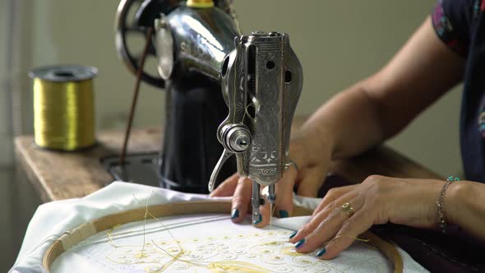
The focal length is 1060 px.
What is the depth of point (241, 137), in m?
0.84
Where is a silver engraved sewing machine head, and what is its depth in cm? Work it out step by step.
Pixel: (260, 108)
Edges: (253, 219), (265, 33)
Apparent size = sqrt((265 - 253)^2 + (219 - 33)^2) = 186 px
True size ≈ 15.1 cm
Depth = focal length * true size / apparent size = 1060 * 15.1 / 186 = 86.1 cm
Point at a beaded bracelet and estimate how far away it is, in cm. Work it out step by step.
Pixel: (441, 204)
Edges: (441, 232), (450, 176)
Apparent size = sqrt((450 - 441)^2 + (232 - 176)^2) = 57 px
True size ≈ 5.0 cm
Depth = focal length * true size / apparent size = 1060 * 5.0 / 57 = 93.0 cm
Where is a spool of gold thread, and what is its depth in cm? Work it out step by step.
Pixel: (63, 107)
Edges: (62, 66), (66, 150)
Apparent size = sqrt((66 - 62)^2 + (150 - 66)^2) = 84 px
True size ≈ 9.7 cm
Depth = focal length * true size / apparent size = 1060 * 9.7 / 84 = 122.4 cm
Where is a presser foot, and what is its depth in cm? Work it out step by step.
Pixel: (256, 203)
Edges: (255, 182), (256, 224)
Apparent size = sqrt((256 - 255)^2 + (224 - 182)^2) = 42 px
True size ≈ 3.5 cm
Depth = focal length * true size / apparent size = 1060 * 3.5 / 42 = 88.3 cm
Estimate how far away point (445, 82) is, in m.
1.29
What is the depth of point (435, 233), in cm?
93.7
